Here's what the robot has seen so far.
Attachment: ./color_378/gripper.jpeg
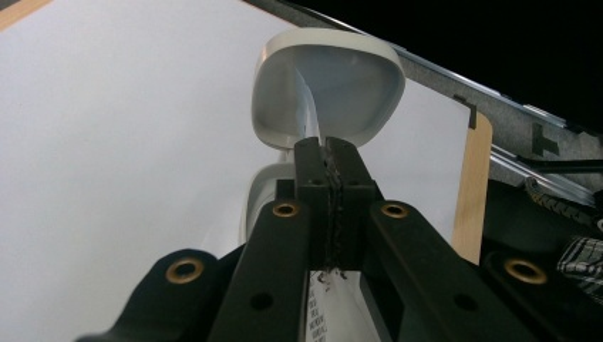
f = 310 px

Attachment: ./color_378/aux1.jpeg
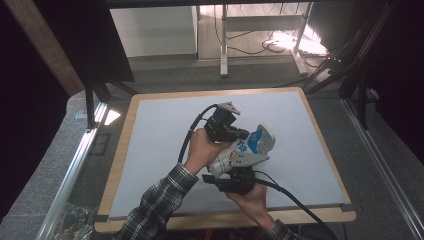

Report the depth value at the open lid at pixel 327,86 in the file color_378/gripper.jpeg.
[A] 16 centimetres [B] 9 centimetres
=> [A]
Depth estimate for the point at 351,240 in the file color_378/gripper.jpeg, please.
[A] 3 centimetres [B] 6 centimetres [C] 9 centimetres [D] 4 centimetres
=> [C]
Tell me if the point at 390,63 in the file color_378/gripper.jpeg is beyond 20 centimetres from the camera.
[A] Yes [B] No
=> [B]
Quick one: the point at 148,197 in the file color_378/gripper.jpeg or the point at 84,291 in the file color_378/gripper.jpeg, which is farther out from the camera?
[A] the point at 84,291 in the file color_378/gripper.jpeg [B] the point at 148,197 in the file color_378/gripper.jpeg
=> [B]
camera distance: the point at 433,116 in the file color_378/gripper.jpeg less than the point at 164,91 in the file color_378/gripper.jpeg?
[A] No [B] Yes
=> [A]
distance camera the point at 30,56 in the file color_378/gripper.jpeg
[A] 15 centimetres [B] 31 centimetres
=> [B]
